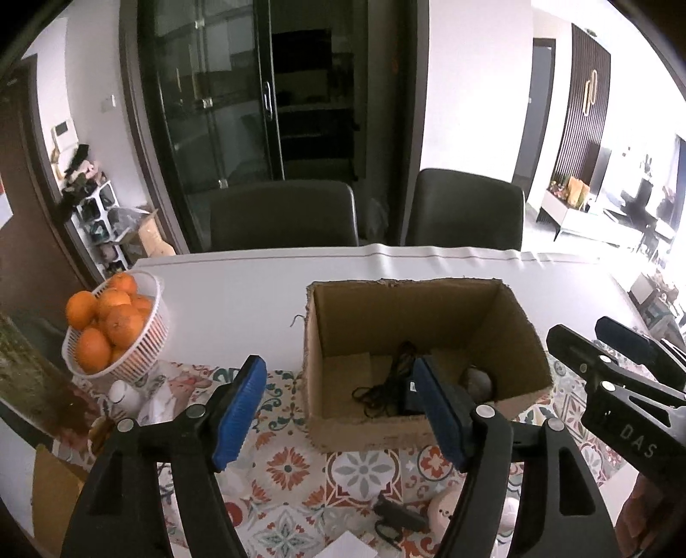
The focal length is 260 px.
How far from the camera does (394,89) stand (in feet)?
3.557

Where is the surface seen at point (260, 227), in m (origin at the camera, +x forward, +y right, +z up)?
(0.597, -0.188, 0.153)

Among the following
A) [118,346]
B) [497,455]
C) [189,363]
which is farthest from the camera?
[189,363]

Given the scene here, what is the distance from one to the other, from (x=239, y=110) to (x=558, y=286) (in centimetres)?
151.4

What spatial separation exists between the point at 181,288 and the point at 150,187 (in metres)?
1.230

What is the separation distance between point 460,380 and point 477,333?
0.234 feet

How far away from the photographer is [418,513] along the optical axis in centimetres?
22.1

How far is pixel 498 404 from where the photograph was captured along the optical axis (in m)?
0.173

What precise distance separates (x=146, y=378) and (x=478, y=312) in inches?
20.65

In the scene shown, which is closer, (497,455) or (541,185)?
(497,455)

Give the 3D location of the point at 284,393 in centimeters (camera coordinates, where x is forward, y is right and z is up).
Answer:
(34.3, -7.7, -14.1)

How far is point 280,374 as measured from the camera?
0.365 m

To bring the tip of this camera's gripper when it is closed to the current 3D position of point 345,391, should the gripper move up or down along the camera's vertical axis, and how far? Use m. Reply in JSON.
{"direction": "down", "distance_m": 0.098}

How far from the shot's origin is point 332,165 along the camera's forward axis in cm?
200.6

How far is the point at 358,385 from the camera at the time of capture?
1.115ft

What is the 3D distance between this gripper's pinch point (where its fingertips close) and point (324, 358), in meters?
0.246

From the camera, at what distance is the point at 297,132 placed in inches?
59.03

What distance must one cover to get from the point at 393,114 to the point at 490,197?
0.884m

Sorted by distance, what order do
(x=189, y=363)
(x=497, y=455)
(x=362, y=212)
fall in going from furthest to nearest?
(x=362, y=212), (x=189, y=363), (x=497, y=455)

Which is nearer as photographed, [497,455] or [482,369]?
[497,455]

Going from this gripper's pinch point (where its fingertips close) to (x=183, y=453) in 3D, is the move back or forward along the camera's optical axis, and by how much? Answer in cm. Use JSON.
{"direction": "back", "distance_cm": 7.3}

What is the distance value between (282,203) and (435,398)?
1.863ft

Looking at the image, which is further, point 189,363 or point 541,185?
point 541,185

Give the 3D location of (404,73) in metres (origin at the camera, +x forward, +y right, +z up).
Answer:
(0.973, 0.330, 1.116)

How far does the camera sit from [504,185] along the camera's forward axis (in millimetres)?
641

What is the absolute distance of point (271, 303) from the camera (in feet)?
1.516

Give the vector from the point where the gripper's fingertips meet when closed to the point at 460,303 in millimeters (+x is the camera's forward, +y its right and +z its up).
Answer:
(163, 145, 21)
